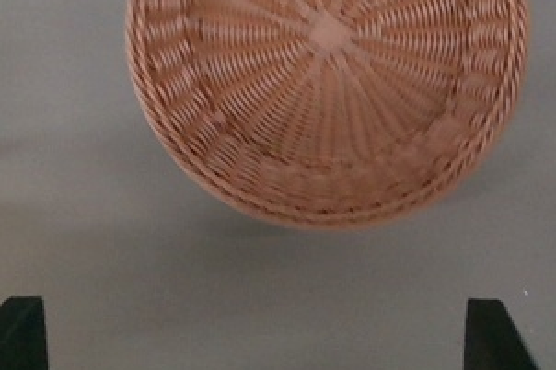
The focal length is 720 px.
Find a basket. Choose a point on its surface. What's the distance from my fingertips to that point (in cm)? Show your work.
Where the fingertips would meet: at (261, 310), depth ~ 16.3 cm
Basket: at (328, 35), depth ~ 56.2 cm
Ahead = object depth - fingertip depth = 56.2 - 16.3 = 39.9 cm
Right of the fingertips ~ 2.3 cm
Down from the fingertips ~ -8.8 cm
Total distance = sqrt(ahead**2 + right**2 + down**2) = sqrt(39.9**2 + 2.3**2 + (-8.8)**2) = 40.9 cm
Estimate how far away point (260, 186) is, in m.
0.553
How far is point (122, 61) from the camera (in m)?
0.582
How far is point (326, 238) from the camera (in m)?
0.603
